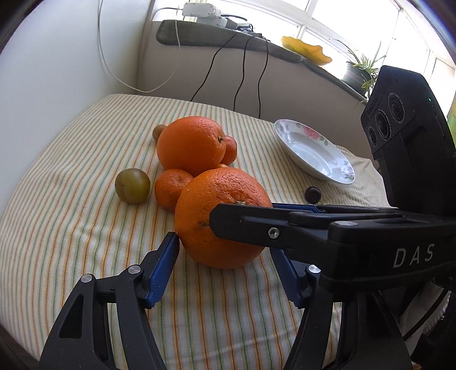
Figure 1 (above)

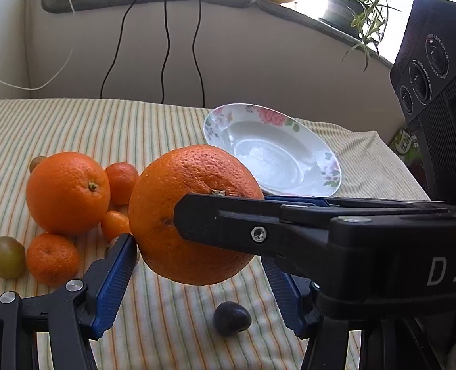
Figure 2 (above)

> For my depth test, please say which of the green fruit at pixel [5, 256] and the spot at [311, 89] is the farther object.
The spot at [311, 89].
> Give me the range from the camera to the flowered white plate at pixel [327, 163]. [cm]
29.5 centimetres.
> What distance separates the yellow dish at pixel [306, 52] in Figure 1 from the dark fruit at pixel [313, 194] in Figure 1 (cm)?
46.8 centimetres.
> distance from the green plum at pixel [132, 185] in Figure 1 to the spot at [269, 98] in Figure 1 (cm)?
48.9 centimetres.
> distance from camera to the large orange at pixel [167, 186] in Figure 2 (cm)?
10.0 centimetres.
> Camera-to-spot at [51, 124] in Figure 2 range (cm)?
23.4 centimetres.
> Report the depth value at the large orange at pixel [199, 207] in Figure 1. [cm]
10.1 centimetres.
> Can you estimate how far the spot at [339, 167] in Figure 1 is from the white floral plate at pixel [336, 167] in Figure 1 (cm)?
0.6 centimetres.
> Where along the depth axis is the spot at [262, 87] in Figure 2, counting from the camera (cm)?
53.5 centimetres.
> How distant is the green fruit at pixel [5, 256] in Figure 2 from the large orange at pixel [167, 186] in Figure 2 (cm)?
13.0 centimetres.
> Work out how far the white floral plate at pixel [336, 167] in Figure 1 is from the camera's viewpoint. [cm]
28.4 centimetres.
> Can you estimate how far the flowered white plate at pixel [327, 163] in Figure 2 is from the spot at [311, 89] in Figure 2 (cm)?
35.5 centimetres.
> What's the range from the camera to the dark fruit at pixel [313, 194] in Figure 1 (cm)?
20.9 centimetres.
